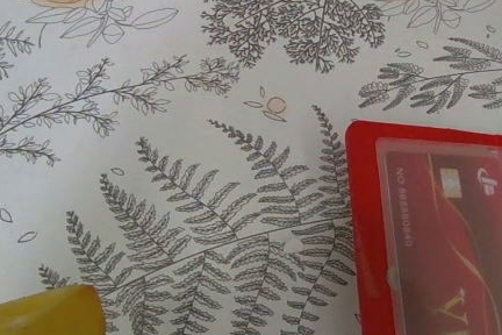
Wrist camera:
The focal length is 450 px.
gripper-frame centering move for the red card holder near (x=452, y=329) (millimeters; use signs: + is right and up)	[42, -50]
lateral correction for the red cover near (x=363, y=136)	right
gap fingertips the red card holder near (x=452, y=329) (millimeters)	75
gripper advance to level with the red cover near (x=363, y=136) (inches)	3
